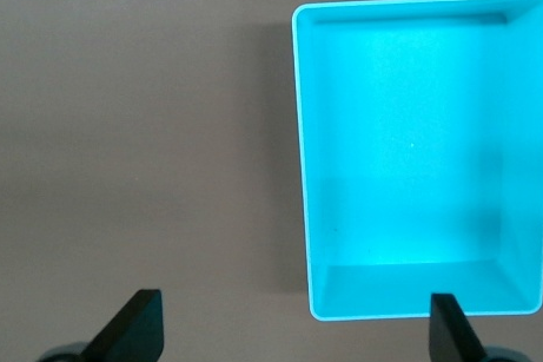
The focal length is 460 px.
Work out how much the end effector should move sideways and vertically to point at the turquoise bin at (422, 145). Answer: The offset is 124 mm right and 3 mm up.
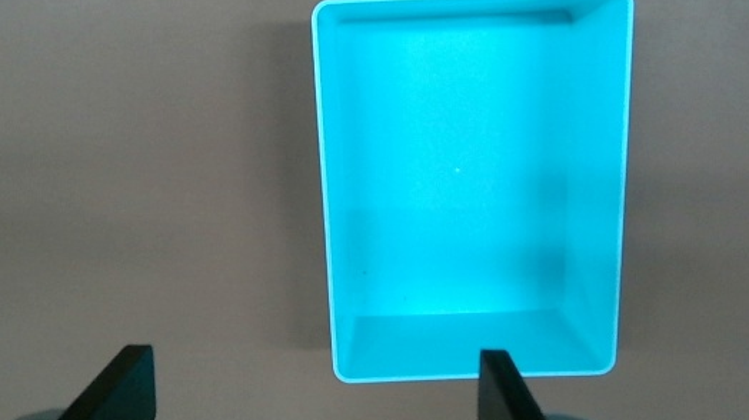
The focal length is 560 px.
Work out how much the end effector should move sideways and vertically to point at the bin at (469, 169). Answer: The offset is 123 mm right and 5 mm up.
